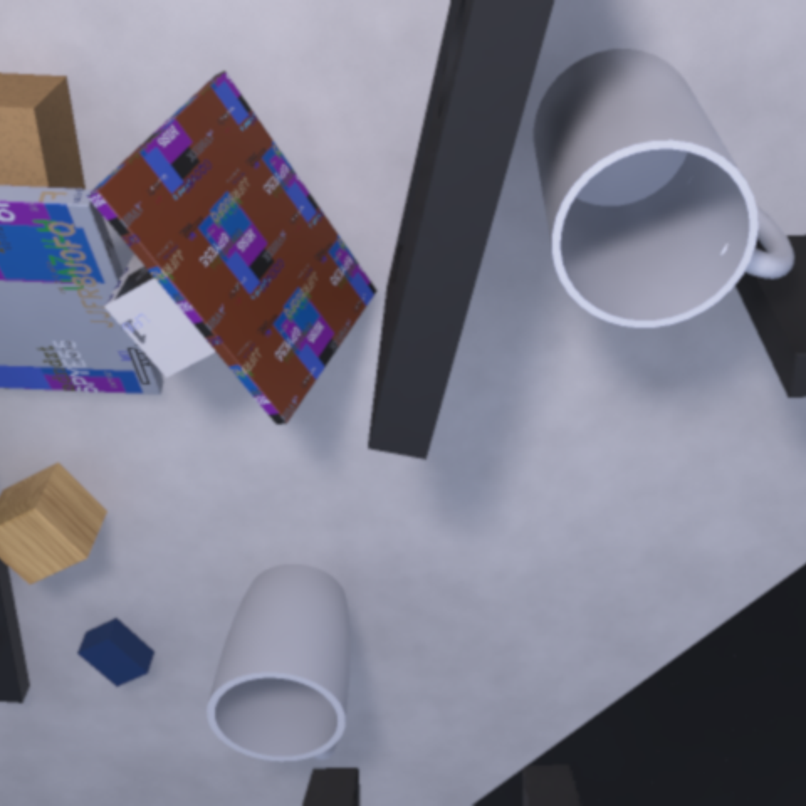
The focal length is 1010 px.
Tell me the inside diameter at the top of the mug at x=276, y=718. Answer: 0.070 m
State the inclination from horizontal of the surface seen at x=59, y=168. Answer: 90°
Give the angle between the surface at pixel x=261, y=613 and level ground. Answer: 86°
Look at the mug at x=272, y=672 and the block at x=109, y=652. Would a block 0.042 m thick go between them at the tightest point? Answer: yes
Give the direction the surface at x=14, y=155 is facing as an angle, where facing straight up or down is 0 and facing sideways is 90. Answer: 0°
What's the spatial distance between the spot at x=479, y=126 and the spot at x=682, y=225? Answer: 0.148 m
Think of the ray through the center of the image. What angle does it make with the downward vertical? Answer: 35°
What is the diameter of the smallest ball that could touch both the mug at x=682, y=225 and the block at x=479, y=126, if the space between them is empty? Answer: 0.026 m
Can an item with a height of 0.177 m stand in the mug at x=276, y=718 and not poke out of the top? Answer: no
